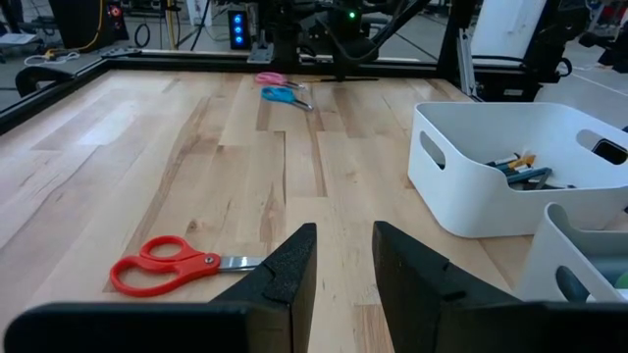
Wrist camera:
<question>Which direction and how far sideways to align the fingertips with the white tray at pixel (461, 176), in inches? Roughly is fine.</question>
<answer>4 in to the right</answer>
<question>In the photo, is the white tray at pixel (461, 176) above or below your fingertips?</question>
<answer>above</answer>
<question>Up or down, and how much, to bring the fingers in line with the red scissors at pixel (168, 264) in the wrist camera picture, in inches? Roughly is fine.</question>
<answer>3 in down</answer>
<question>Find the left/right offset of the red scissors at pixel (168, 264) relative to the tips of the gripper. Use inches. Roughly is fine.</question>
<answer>5 in to the left</answer>
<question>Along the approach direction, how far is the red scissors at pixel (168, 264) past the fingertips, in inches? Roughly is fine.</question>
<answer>4 in</answer>
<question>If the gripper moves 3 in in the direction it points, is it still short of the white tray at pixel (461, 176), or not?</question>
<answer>yes</answer>
